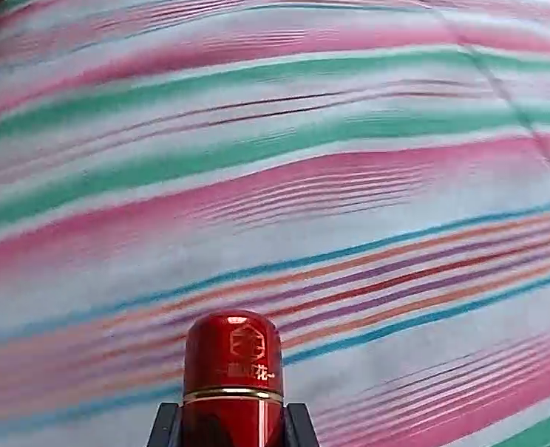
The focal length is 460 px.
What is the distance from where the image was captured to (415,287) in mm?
144

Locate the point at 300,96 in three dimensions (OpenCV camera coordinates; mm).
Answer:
(11, -55, 190)

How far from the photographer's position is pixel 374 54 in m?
0.214

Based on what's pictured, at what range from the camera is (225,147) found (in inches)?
6.74

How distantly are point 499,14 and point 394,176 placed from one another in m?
0.196

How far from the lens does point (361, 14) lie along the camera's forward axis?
235 millimetres

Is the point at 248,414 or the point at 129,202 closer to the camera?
the point at 248,414

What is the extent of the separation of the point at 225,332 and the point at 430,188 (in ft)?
0.335

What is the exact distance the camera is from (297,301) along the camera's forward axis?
0.455ft

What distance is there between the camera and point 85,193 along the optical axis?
0.156 m

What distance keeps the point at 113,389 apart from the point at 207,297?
0.131 feet

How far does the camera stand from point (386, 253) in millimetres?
151

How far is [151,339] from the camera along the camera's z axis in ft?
0.421

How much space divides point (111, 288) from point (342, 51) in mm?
156

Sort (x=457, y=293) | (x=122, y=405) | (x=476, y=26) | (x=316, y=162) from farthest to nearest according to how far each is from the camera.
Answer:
(x=476, y=26) > (x=316, y=162) > (x=457, y=293) > (x=122, y=405)

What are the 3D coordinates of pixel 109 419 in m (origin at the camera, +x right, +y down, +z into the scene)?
(-0.046, 0.054, 0.113)

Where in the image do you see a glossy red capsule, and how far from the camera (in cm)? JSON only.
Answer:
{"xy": [231, 432], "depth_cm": 9.5}

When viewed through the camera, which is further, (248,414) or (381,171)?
(381,171)
